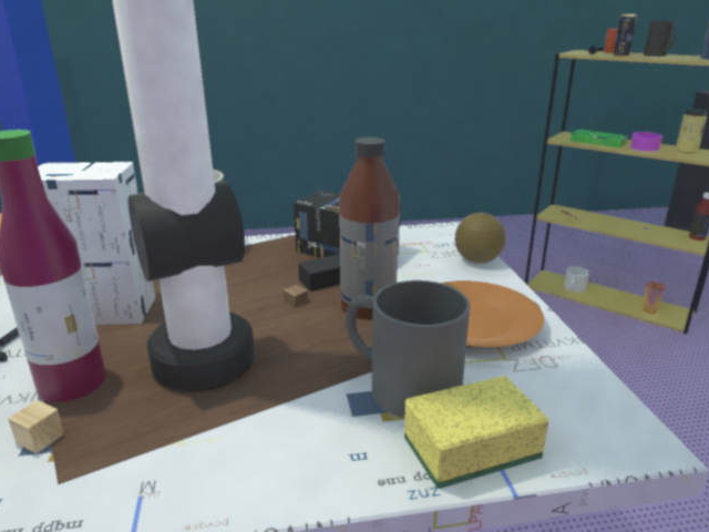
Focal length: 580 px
Find the distance between pixel (224, 223) and the camera.
Options: 150 mm | 483 mm | 269 mm | 865 mm
483 mm
Work out how far the block near (296, 296) is from the camera's viewpoint.
Options: 659 mm | 200 mm | 110 mm | 363 mm
659 mm
camera distance: pixel (318, 222) less than pixel (502, 298)?
Options: Yes | No
No
How distant is pixel (377, 378) from the block near (296, 296)?
Options: 742 mm | 378 mm | 98 mm | 193 mm
193 mm
How far is it from pixel (502, 298) over to pixel (26, 40)?
Options: 1499 mm | 3078 mm | 6320 mm | 12980 mm
1499 mm
